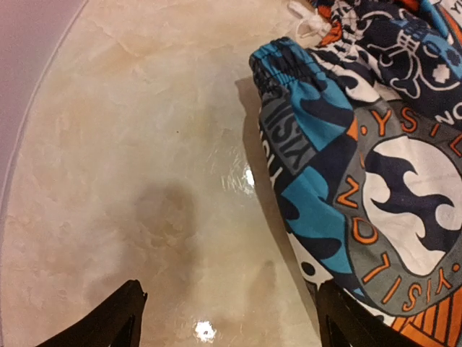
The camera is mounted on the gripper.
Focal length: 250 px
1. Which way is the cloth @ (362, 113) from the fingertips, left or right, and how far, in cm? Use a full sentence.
The TCP must translate sideways to align with the cloth @ (362, 113), by 8.7 cm right.
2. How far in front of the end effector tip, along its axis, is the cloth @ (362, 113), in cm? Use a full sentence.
Measured along the approach axis, the fingertips are short of the cloth @ (362, 113) by 8.4 cm.
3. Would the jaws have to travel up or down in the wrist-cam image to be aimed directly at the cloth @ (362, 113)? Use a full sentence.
Seen from the hand camera, aiming at the cloth @ (362, 113) calls for a shift up.
